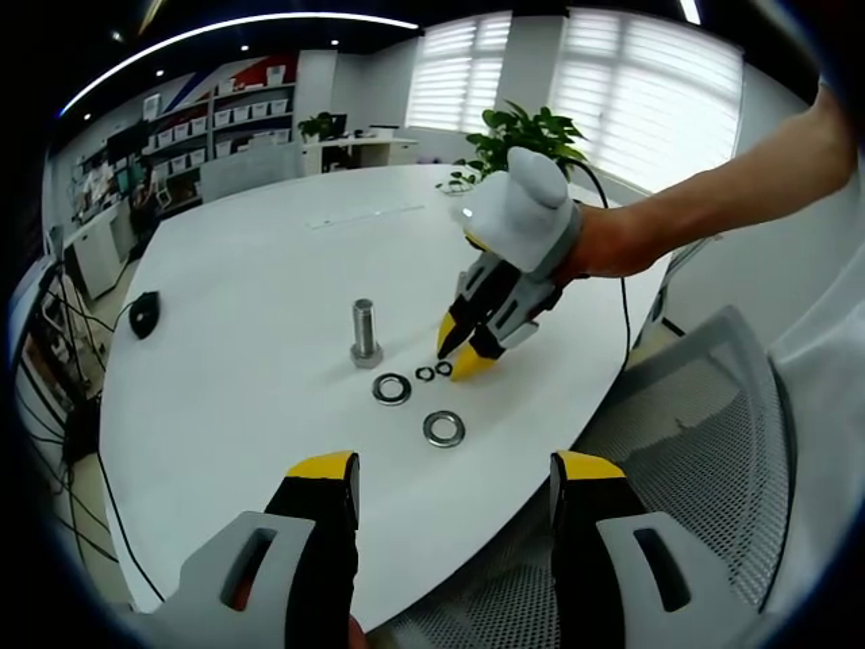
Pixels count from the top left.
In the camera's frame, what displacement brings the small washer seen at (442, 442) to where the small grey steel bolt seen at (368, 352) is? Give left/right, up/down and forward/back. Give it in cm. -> left 7.2 centimeters, up 7.2 centimeters, forward 4.4 centimeters
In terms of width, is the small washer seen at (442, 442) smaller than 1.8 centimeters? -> no
